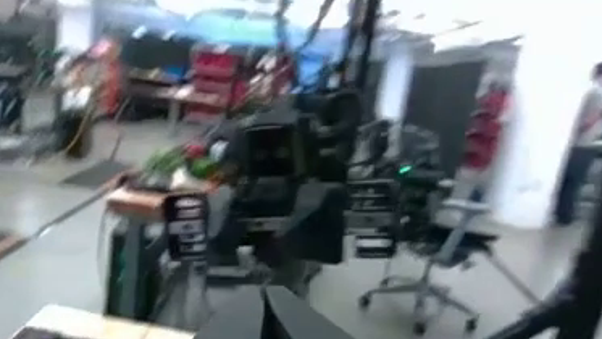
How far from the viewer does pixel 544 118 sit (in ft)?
16.61

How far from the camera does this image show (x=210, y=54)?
206.50 inches

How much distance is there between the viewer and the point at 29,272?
111.29 inches

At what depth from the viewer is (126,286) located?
1969 mm

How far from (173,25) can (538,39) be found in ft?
10.94

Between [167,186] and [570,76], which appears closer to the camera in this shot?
[167,186]

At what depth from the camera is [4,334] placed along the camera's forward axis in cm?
214.5

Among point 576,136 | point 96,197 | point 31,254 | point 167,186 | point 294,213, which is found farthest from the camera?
point 576,136

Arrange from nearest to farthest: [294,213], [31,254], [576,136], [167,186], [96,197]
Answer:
[294,213]
[167,186]
[31,254]
[96,197]
[576,136]

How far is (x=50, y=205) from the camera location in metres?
4.05

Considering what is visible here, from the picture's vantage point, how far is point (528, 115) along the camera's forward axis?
5085 millimetres

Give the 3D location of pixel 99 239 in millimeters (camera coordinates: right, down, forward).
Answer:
(-1428, 491, 3511)

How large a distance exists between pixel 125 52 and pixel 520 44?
370.4 cm

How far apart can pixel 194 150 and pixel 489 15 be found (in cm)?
392.0

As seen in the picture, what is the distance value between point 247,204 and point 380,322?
8.969 feet

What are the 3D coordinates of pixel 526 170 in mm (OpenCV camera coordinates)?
(2038, 26, 5160)

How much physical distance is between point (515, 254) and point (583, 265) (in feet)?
14.09

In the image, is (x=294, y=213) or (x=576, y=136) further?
(x=576, y=136)

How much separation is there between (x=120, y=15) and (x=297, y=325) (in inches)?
221.31

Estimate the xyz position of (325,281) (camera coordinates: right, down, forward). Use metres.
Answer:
(0.146, 0.731, 3.405)

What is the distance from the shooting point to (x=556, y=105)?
504.1 cm

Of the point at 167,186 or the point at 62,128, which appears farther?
the point at 62,128

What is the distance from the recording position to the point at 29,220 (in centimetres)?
365.8
